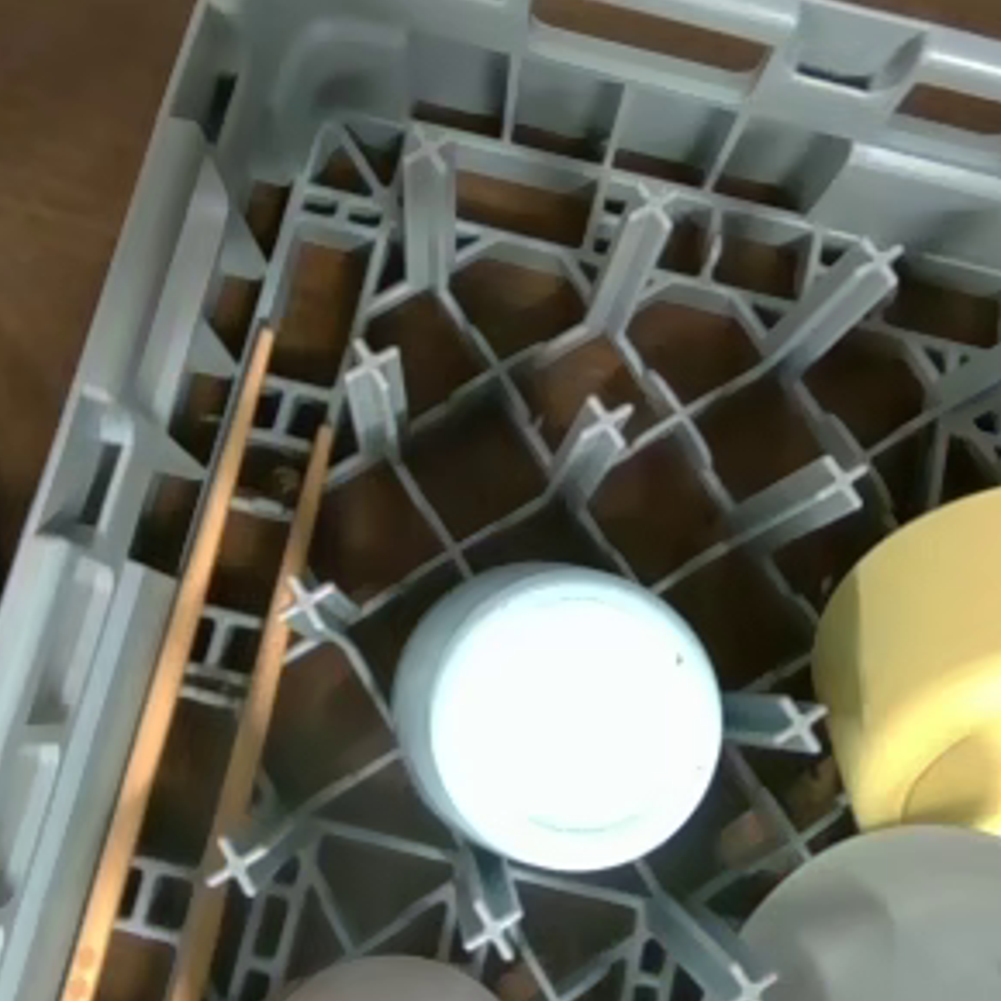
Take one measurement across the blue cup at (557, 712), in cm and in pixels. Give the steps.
Actual size ~ 5.8 cm
Opposite edges: (557, 564), (557, 871)
Size in the image = 871 - 564 = 307 px
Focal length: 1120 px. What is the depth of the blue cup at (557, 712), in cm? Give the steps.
Distance from the camera = focal length * actual size / size in the image = 1120 * 5.8 / 307 = 21.2 cm
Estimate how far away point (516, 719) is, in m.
0.213
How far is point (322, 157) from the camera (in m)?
0.338
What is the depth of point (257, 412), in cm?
32.1
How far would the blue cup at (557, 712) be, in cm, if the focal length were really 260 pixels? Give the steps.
Distance from the camera = focal length * actual size / size in the image = 260 * 5.8 / 307 = 4.9 cm
